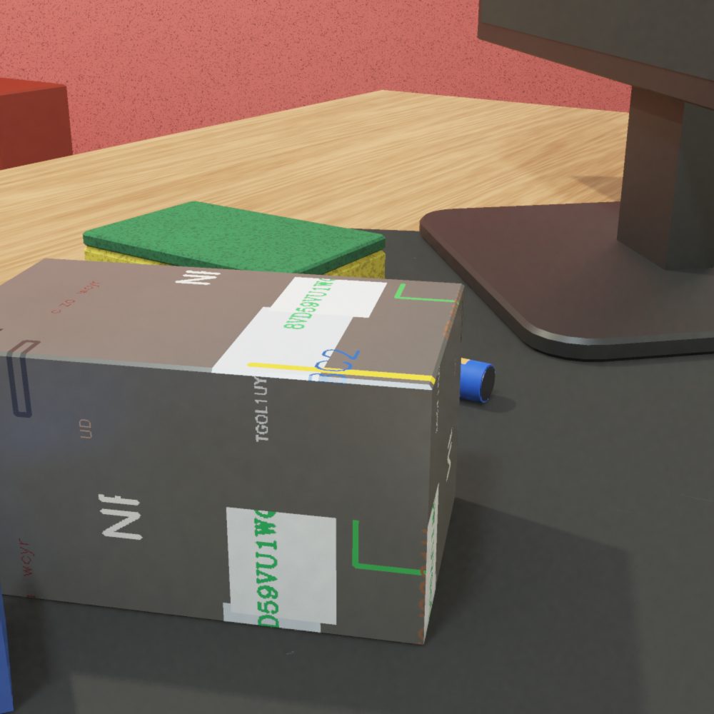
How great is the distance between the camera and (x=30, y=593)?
26.8 cm

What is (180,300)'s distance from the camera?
0.916ft

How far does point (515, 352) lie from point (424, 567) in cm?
19.9

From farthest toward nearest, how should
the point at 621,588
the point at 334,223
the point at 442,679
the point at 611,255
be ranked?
the point at 334,223, the point at 611,255, the point at 621,588, the point at 442,679

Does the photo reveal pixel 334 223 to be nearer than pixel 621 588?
No

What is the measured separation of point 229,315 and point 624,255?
309 mm

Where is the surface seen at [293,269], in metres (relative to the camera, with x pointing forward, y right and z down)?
(0.403, -0.024, -0.033)

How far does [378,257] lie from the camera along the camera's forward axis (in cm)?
44.7

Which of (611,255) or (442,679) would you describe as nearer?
(442,679)

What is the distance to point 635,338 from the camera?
0.419m

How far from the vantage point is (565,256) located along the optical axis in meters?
0.523

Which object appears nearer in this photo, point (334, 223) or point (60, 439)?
point (60, 439)

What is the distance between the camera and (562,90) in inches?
122.08

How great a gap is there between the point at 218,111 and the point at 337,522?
108.83 inches

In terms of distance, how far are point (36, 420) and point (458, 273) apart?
1.006ft

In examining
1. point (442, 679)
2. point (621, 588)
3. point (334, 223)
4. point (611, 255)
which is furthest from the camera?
point (334, 223)

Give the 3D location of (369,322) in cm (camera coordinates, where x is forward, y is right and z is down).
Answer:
(26.4, 0.3, -0.9)

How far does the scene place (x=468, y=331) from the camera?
452 mm

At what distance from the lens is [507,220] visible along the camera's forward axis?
1.929 feet

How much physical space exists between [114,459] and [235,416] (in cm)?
3.3

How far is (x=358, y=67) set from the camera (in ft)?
9.633

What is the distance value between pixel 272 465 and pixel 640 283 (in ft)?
0.949

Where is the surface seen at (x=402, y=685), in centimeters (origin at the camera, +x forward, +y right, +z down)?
(23.9, 1.0, 7.4)
